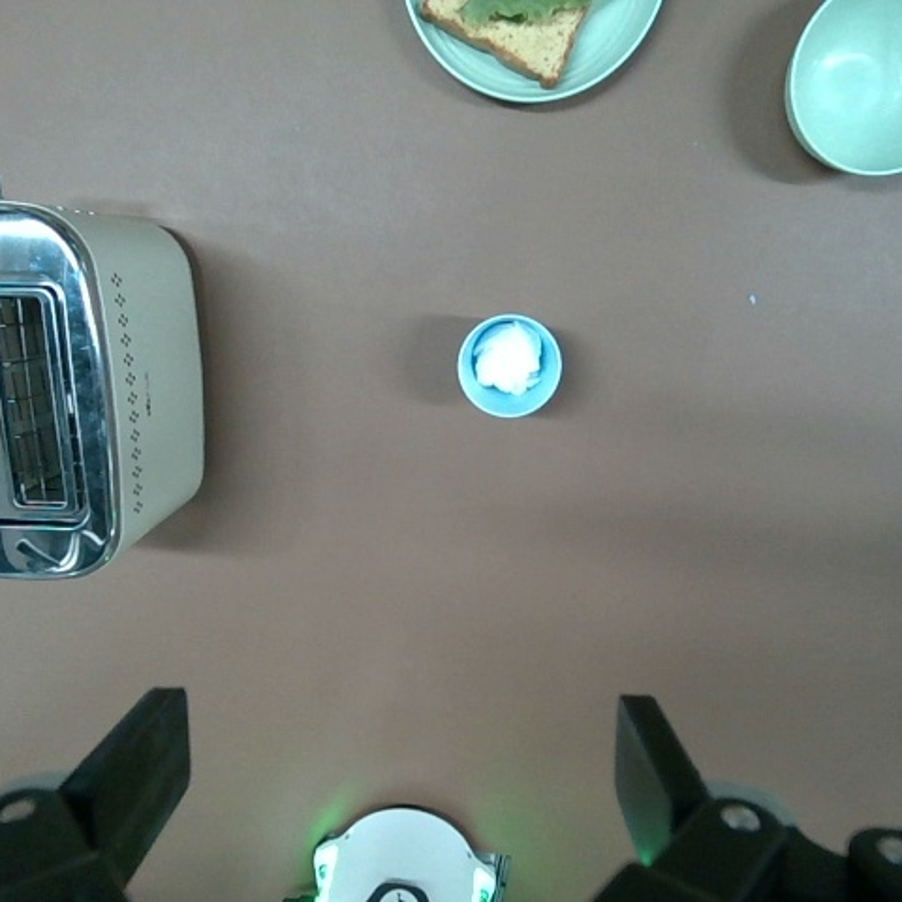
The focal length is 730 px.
Operator: If the image's left-right axis were kept as is, which side of the toaster would the outer cup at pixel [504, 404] be on: left or right?
A: left B: right
Robot: B
Operator: Is the outer cup inside a full-height crop that spans from the image's left edge to the gripper?
A: yes B: no
Robot: B
Operator: To tow the toaster further from the centre of the photo, which side of it should the rope be tied to, right or left?
A: right B: left
Robot: B
